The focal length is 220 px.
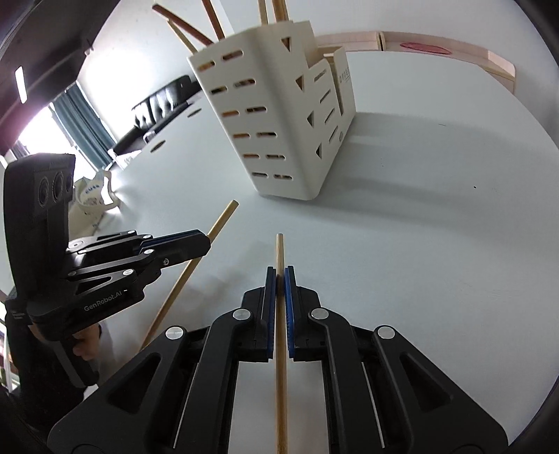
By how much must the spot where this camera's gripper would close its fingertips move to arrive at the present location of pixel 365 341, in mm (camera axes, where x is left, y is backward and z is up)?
(-32, 63, -9)

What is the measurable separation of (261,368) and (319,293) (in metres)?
0.078

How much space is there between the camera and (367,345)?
0.209 ft

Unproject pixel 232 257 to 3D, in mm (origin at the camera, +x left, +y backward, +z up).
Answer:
(46, -214, -37)

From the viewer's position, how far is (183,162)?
0.403 meters

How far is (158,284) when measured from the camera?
0.727 ft

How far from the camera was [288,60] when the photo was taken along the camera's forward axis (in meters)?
0.130

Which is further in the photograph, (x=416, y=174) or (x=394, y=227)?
(x=416, y=174)

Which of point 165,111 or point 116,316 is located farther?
point 165,111

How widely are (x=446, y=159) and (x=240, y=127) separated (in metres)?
0.246

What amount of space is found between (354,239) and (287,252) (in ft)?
0.205

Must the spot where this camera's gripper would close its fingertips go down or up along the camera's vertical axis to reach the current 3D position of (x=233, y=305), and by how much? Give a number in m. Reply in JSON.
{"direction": "down", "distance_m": 0.039}

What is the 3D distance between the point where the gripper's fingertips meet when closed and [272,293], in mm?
34

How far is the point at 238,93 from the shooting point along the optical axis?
0.483 ft

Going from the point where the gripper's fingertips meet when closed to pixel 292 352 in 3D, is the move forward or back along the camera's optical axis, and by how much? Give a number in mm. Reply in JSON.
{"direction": "back", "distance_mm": 62}

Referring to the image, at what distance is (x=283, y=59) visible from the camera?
0.126m

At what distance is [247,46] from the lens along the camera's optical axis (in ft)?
0.366

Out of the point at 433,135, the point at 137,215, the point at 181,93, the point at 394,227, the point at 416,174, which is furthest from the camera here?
the point at 181,93

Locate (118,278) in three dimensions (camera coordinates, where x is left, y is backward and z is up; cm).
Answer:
(8.9, -9.3, -3.2)

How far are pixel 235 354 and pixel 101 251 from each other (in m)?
0.145

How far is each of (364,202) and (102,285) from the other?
0.733 ft

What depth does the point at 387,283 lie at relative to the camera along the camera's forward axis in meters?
0.148

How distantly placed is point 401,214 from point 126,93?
4009mm

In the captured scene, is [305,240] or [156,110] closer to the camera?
[305,240]

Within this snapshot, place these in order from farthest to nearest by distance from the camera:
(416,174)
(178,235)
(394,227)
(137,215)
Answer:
(137,215) → (416,174) → (394,227) → (178,235)

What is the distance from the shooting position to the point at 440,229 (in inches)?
6.15

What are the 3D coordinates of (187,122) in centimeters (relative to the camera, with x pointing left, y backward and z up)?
(29.6, -60.9, 32.2)
